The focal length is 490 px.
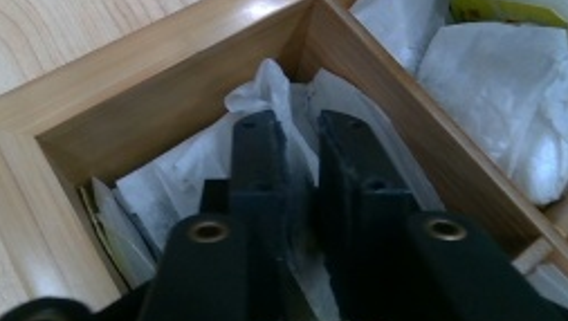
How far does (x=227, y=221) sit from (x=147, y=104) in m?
0.044

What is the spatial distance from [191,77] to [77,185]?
0.035 meters

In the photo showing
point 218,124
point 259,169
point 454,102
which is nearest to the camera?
point 259,169

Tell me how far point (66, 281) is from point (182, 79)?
45 mm

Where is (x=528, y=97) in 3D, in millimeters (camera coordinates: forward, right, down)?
(108, 53, -14)

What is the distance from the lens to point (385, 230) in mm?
73

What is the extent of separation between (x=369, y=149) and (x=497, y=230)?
0.119 ft

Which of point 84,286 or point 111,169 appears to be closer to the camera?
point 84,286

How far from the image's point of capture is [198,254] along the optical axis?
0.062 m

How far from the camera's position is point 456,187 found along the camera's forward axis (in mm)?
103

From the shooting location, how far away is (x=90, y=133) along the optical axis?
0.315 ft

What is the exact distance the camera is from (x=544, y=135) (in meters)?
0.108

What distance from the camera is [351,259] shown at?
0.075m

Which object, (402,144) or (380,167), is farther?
(402,144)

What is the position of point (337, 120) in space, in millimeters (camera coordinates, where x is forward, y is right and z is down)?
(93, 10, -8)

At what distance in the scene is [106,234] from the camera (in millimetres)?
85

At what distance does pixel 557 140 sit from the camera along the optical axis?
0.352ft

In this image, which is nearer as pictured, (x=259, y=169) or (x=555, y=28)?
(x=259, y=169)

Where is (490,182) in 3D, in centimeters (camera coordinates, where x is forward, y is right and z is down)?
(9.7, 4.0, 0.4)

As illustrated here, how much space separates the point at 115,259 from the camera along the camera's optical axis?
0.084 meters

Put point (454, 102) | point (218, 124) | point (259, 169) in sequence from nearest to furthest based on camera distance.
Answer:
point (259, 169) < point (218, 124) < point (454, 102)

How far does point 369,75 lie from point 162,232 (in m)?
0.057

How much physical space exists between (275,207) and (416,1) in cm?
8.7
